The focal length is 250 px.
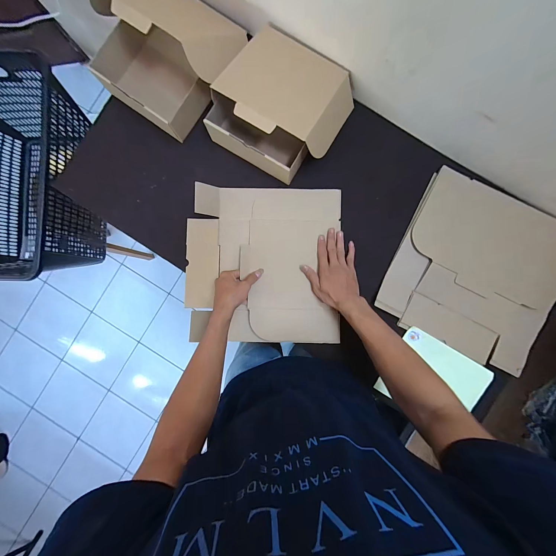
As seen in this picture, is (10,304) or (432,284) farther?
(10,304)

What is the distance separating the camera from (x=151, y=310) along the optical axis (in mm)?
1425

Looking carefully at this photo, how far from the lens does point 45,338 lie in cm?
138.0

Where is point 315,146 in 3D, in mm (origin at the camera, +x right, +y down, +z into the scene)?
(75, -261, 499)

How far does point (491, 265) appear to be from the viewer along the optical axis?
21.32 inches

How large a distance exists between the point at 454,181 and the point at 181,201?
608 mm

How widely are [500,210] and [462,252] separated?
109mm

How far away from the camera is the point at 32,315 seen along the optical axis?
138.3 centimetres

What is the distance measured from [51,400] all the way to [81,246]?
1.214 meters

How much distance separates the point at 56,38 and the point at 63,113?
1.116 metres

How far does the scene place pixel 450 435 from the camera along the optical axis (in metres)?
0.302

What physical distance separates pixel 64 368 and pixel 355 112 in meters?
1.797

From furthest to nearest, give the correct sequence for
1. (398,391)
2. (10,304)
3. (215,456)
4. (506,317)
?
(10,304), (506,317), (398,391), (215,456)

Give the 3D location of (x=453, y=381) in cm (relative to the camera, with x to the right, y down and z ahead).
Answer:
(37.9, 22.4, 54.3)

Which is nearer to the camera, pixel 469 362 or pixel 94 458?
pixel 469 362

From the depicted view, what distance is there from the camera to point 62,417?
55.53 inches

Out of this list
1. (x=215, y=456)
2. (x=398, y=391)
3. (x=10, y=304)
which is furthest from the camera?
(x=10, y=304)

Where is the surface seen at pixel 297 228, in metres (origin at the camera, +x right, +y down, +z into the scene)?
(0.046, -0.116, 0.585)

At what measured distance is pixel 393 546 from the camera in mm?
152

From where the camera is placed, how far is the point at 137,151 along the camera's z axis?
575 mm

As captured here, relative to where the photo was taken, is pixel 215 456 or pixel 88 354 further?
pixel 88 354

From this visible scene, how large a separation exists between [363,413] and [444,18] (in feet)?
2.617

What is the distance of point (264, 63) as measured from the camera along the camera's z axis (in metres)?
0.531
